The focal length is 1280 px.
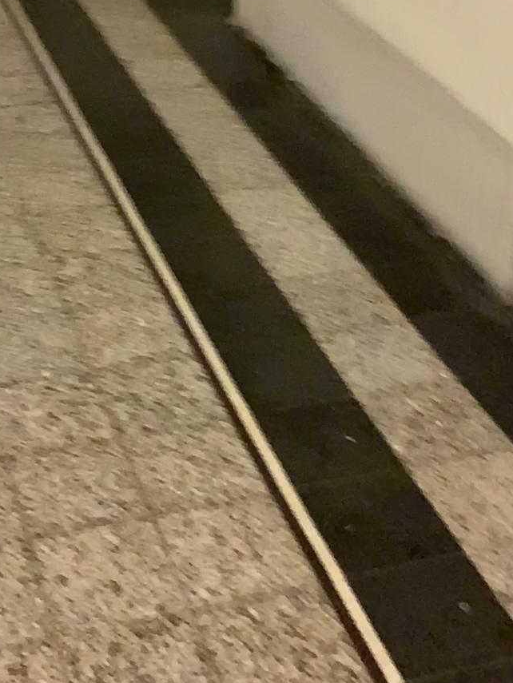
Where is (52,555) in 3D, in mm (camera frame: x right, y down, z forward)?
(-311, 326, 1956)

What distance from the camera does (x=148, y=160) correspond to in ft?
9.99

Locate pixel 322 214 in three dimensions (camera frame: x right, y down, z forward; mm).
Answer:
(147, -285, 2870)

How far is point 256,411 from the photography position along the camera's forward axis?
7.48ft

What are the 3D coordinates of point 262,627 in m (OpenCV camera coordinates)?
(0.01, 0.41, 1.87)

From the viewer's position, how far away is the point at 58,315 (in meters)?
2.49

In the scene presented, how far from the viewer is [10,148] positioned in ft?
10.1

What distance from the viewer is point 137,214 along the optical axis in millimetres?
2828

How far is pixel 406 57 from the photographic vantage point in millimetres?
2946

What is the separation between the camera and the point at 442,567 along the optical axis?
2.00 m

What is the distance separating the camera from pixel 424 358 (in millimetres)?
2447

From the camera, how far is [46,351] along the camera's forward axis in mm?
2384
